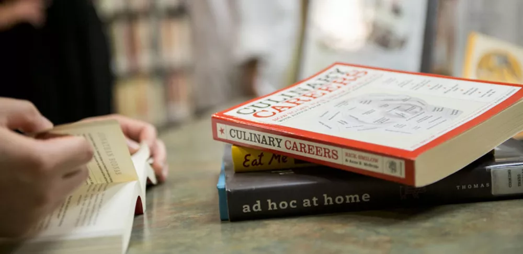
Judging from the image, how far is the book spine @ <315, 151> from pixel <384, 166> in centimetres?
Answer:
8.2
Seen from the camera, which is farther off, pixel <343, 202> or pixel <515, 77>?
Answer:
pixel <515, 77>
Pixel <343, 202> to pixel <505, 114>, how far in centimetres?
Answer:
19.0
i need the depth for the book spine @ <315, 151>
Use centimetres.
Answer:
79.8
